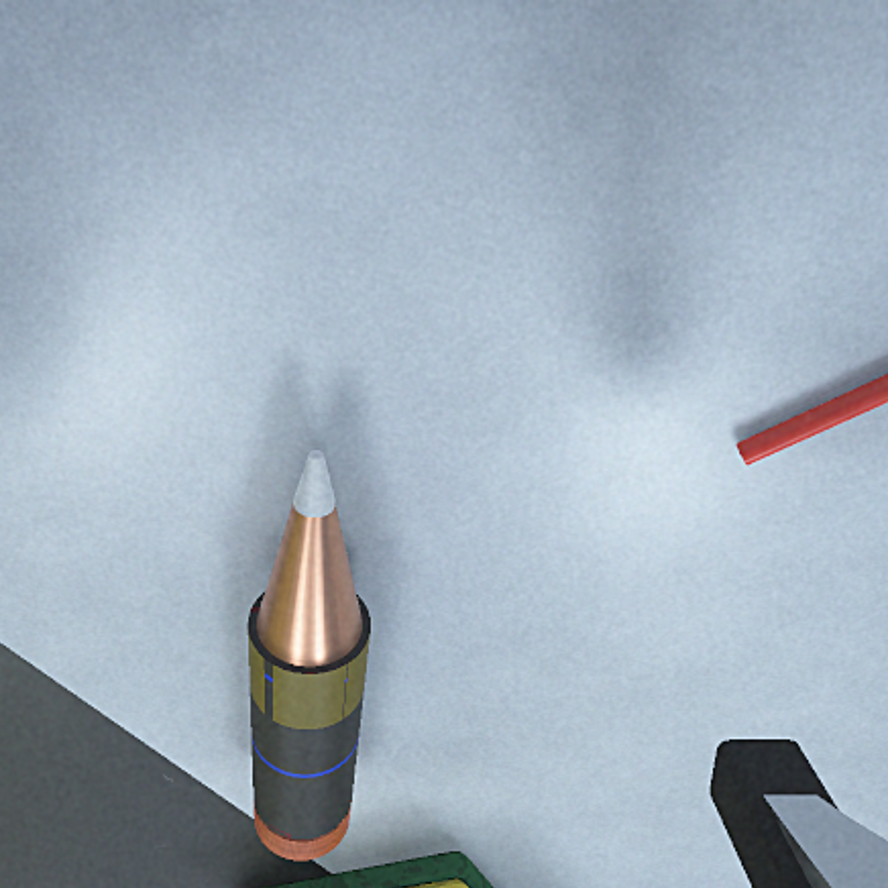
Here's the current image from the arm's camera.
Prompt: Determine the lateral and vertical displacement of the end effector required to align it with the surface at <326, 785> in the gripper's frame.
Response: Right by 0 centimetres, down by 3 centimetres.

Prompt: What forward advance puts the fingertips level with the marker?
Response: 2 centimetres.

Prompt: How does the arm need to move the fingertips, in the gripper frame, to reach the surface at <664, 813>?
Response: Right by 7 centimetres, down by 7 centimetres, forward by 6 centimetres.

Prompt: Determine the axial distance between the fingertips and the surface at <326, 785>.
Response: 3 centimetres.

